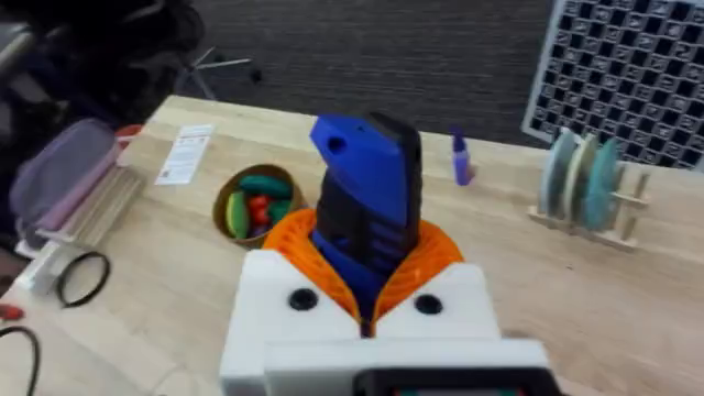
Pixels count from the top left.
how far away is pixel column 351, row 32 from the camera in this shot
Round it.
2.22 meters

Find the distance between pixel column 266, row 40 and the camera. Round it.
2.38 meters

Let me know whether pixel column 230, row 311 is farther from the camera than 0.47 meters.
yep

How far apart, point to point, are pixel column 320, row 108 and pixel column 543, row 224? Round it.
1.53 meters

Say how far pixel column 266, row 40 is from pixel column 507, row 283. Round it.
2.24 meters

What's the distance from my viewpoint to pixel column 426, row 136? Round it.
0.70 meters

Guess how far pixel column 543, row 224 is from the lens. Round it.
0.55 meters

